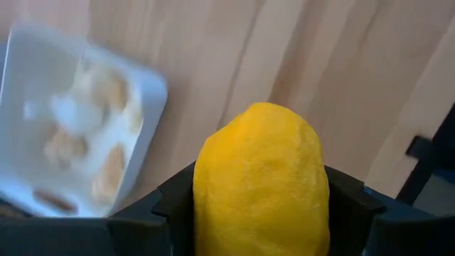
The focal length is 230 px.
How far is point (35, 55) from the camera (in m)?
0.24
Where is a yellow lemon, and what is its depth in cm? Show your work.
Location: (259, 177)
Endpoints: (193, 179), (327, 179)
Span in the image = 327 - 193 = 134 px
Actual span ≈ 4.5 cm
Distance = focal length · actual span / span in the image = 230 · 4.5 / 134 = 7.7 cm
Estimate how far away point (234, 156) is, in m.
0.07
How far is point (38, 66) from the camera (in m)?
0.25
